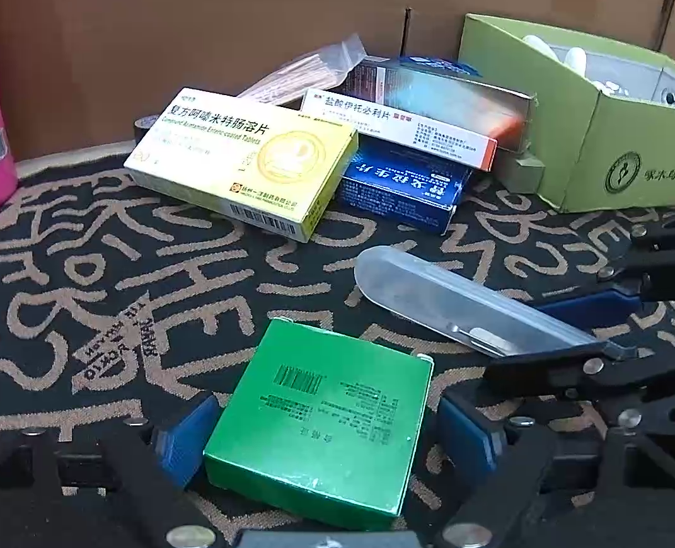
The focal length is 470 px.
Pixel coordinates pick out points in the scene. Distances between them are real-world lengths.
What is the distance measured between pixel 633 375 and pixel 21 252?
277 mm

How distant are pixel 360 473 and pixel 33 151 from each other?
0.327 m

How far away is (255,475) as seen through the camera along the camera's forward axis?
0.385 ft

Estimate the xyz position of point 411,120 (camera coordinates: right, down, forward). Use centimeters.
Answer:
(4.2, -8.7, 25.1)

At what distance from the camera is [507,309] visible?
16.5cm

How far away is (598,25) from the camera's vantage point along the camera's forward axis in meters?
0.365

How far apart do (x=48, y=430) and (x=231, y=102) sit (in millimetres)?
200

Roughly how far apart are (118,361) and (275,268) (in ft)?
0.274

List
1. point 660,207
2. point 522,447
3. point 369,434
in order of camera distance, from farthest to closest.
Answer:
point 660,207 > point 369,434 > point 522,447

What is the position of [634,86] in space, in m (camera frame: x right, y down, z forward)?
(0.324, -0.205, 0.396)

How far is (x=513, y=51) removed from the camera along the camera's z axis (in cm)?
28.3

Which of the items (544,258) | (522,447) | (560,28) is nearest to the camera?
(522,447)

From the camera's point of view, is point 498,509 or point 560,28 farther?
point 560,28

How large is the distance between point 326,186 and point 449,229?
0.074 metres

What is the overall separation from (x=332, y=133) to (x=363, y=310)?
0.320 feet

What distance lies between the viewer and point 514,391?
0.536 ft

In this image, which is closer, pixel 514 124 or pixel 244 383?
pixel 244 383

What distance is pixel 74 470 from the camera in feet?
0.255

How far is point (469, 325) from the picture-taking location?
0.175 meters

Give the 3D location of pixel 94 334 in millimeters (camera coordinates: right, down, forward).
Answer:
(-102, 25, 175)

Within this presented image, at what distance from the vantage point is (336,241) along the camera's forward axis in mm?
233

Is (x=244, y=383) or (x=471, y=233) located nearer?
(x=244, y=383)

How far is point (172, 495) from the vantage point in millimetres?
69
